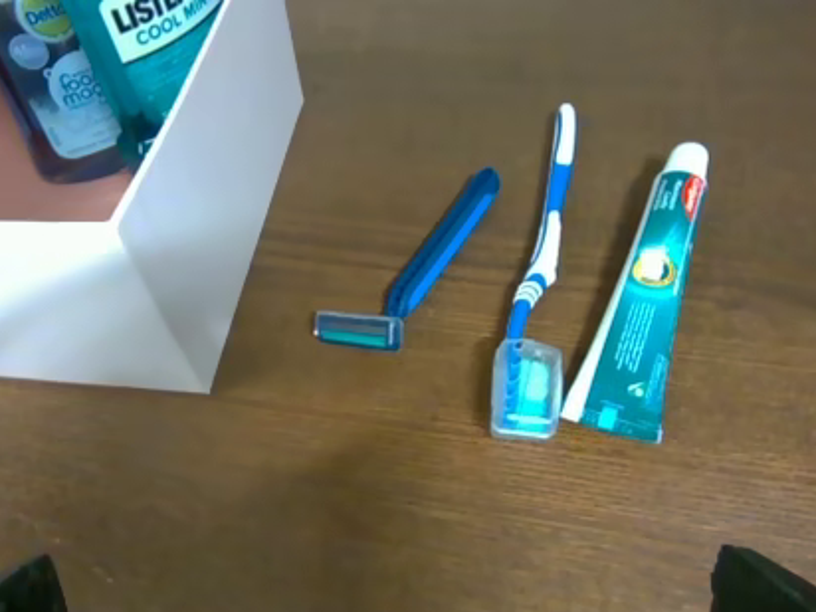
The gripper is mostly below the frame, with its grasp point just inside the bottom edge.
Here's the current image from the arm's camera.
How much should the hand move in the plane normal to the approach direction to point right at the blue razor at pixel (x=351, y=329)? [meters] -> Go 0.009 meters left and 0.028 meters down.
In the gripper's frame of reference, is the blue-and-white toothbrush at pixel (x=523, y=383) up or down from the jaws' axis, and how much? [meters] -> It's 0.035 meters down.
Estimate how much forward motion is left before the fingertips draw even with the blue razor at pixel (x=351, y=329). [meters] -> The blue razor at pixel (x=351, y=329): 0.169 meters.
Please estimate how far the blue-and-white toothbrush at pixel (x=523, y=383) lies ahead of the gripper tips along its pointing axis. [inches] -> Around 5.3 inches to go.
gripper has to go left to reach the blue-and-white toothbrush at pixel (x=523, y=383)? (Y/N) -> N
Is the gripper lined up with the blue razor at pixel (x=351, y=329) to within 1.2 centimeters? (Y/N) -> N
